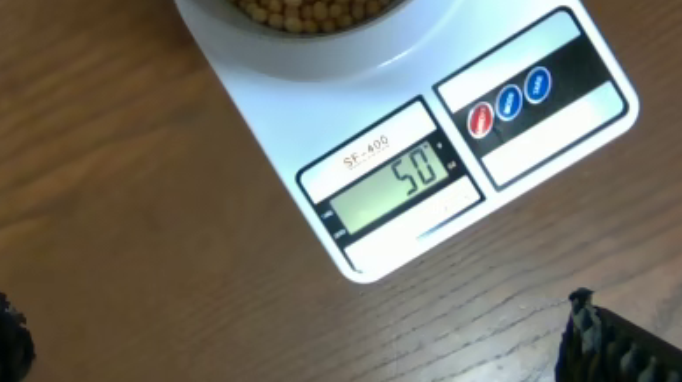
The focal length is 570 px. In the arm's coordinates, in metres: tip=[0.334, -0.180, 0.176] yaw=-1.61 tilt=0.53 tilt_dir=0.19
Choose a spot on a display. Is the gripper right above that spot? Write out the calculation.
Display: pixel (395, 179)
Spot straight below the gripper: (343, 234)
Offset right in the picture ≈ 0.023 m
Offset up in the picture ≈ 0.025 m
Picture right, in the arm's axes = (cos(yaw), sin(yaw)) = (cos(-1.61), sin(-1.61)) = (-0.039, -0.999)
Picture up, in the arm's axes = (-sin(yaw), cos(yaw)) = (0.999, -0.039)
Move = offset right · picture right + offset up · picture up = 0.023 · (-0.039, -0.999) + 0.025 · (0.999, -0.039) = (0.024, -0.024) m
Goal = tip + move = (0.334, -0.180) + (0.024, -0.024) = (0.358, -0.204) m
Length of the move = √(0.024² + (-0.024)²) = 0.034 m
Lined up (within 0.02 m)? 0.034 ≥ 0.02, so no
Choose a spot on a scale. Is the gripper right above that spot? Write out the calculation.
Scale: pixel (302, 118)
Spot straight below the gripper: (343, 234)
Offset right in the picture ≈ -0.018 m
Offset up in the picture ≈ 0.052 m
Picture right, in the arm's axes = (cos(yaw), sin(yaw)) = (cos(-1.61), sin(-1.61)) = (-0.039, -0.999)
Picture up, in the arm's axes = (-sin(yaw), cos(yaw)) = (0.999, -0.039)
Move = offset right · picture right + offset up · picture up = -0.018 · (-0.039, -0.999) + 0.052 · (0.999, -0.039) = (0.053, 0.016) m
Goal = tip + move = (0.334, -0.180) + (0.053, 0.016) = (0.387, -0.164) m
Length of the move = √(0.053² + 0.016²) = 0.055 m
Lined up (within 0.02 m)? 0.055 ≥ 0.02, so no
